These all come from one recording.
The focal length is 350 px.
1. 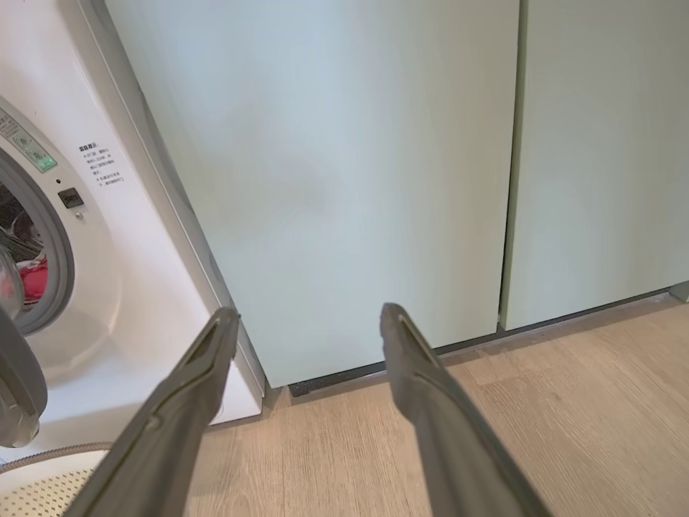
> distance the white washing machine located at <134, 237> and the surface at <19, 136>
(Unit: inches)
6.3 inches
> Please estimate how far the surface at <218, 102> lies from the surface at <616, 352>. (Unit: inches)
30.8 inches
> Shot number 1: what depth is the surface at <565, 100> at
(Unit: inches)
17.8 inches
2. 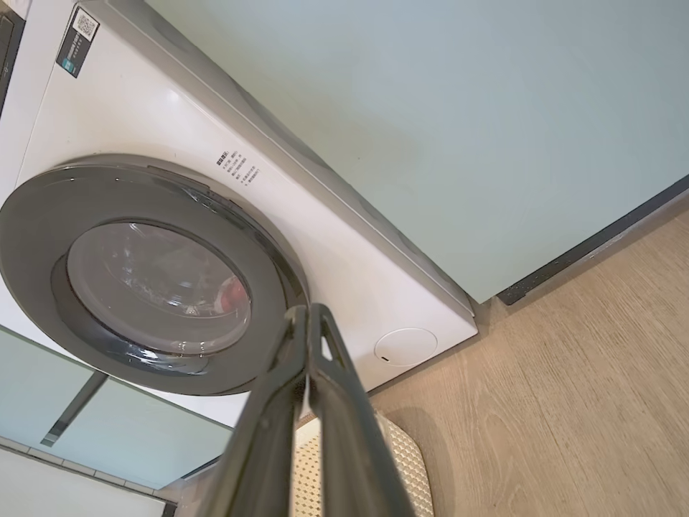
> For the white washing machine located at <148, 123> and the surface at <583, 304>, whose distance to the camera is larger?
the surface at <583, 304>
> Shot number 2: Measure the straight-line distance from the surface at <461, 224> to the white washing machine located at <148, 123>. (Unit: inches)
16.1 inches
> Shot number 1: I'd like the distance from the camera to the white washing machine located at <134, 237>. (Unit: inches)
16.0 inches
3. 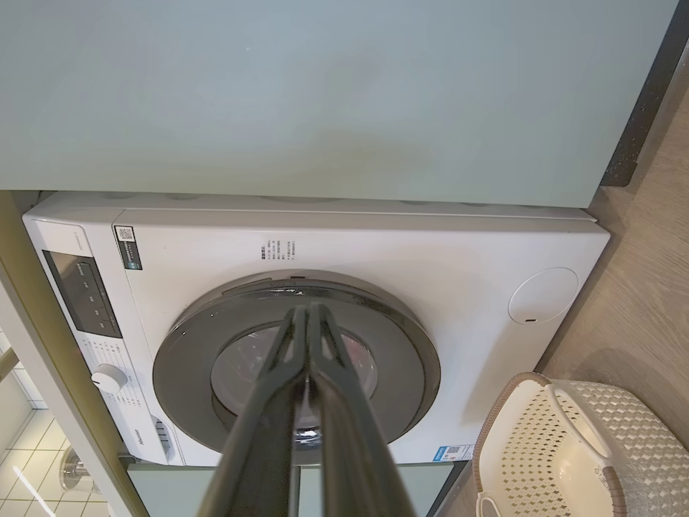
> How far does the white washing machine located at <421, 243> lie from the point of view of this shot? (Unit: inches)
19.5 inches
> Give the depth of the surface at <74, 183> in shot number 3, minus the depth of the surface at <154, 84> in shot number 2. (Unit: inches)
2.0 inches
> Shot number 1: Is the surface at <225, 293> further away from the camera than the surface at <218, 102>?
yes
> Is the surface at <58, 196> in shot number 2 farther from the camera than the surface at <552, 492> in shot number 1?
no
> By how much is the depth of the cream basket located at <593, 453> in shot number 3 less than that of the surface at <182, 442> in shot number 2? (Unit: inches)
18.6 inches
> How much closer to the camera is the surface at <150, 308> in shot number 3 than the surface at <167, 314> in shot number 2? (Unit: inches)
4.2 inches
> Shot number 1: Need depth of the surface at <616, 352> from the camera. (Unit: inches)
26.7 inches
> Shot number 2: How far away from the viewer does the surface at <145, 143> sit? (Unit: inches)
14.9 inches
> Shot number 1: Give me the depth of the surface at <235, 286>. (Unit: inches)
18.9 inches
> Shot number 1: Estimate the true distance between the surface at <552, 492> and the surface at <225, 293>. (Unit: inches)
20.9 inches
